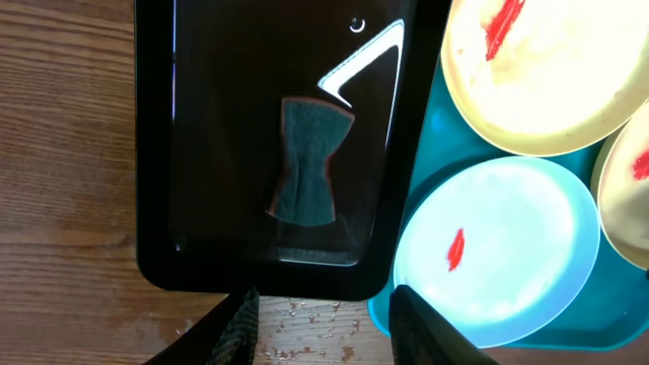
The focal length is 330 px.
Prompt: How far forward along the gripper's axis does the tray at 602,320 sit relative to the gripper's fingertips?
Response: Around 17.6 centimetres to go.

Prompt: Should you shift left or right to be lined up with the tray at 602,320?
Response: Right!

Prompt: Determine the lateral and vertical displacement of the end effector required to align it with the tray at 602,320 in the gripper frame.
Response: Shift 29.4 centimetres right and 21.0 centimetres down.

